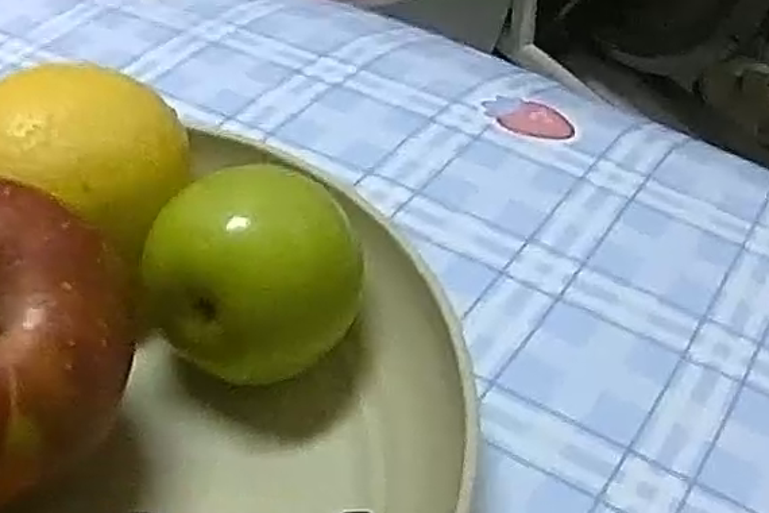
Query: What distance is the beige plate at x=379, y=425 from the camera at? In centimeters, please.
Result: The camera is 20.4 cm from the beige plate at x=379, y=425.
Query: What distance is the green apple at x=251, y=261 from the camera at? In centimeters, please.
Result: The camera is 19.4 cm from the green apple at x=251, y=261.
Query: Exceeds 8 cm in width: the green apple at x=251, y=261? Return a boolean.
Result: False
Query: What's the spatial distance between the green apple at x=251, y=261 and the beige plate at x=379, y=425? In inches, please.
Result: Roughly 1.7 in in a straight line.
